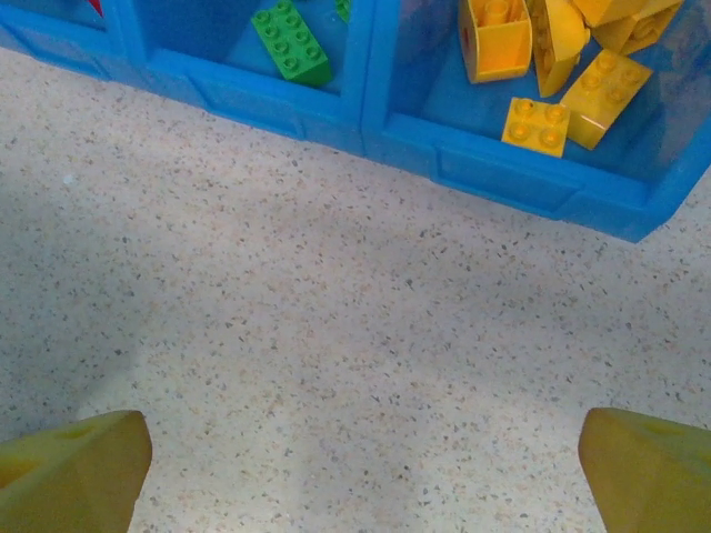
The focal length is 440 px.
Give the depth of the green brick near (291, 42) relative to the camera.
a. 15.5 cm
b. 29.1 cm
b. 29.1 cm
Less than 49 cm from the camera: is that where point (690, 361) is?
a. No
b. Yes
b. Yes
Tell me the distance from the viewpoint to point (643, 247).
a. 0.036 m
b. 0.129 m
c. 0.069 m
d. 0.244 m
d. 0.244 m
